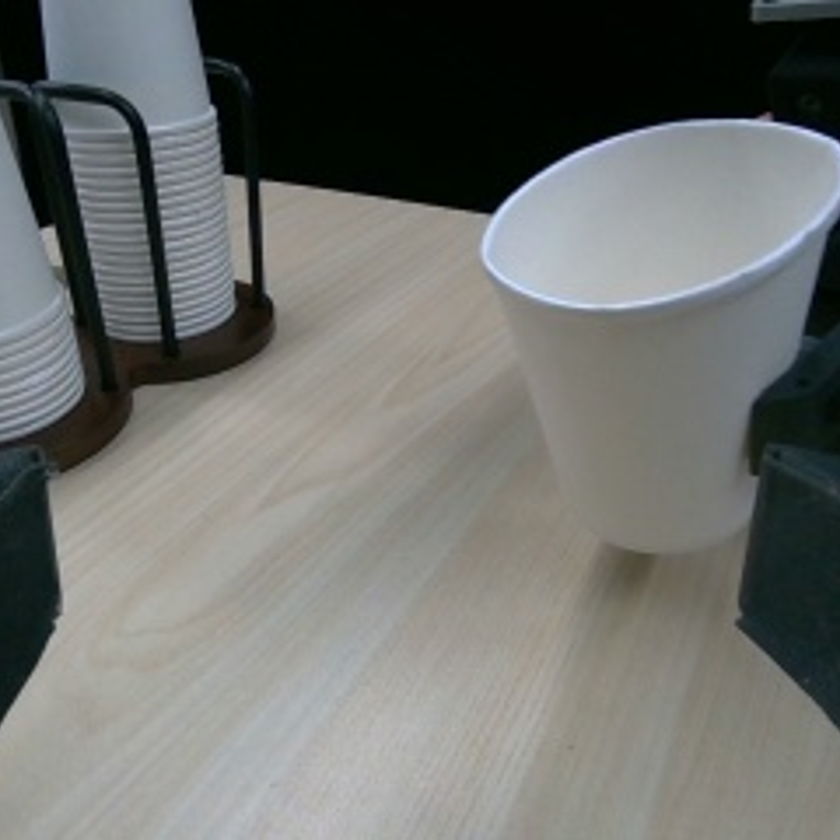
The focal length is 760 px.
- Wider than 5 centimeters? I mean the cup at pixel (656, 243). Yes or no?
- yes
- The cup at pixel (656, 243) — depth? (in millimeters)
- 200 millimeters
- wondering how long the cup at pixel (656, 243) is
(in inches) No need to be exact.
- 4 inches
